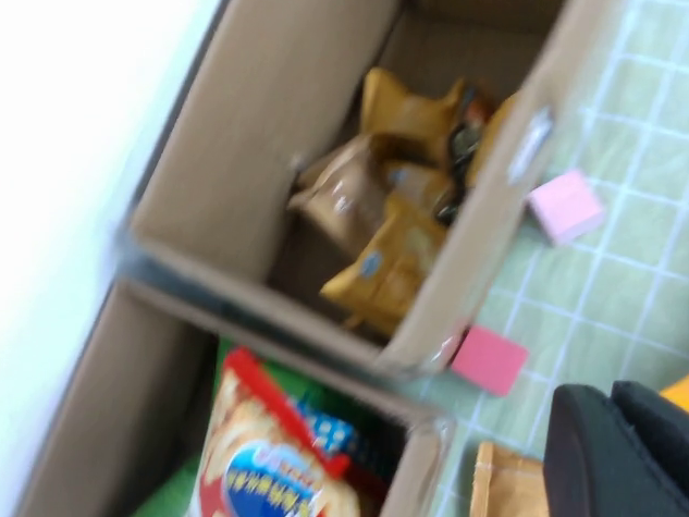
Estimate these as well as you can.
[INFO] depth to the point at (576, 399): 0.102 meters
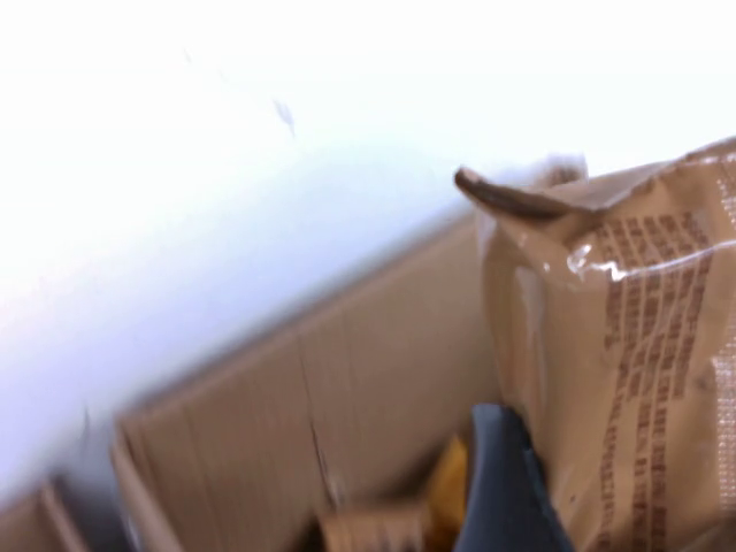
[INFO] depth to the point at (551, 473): 0.106 meters
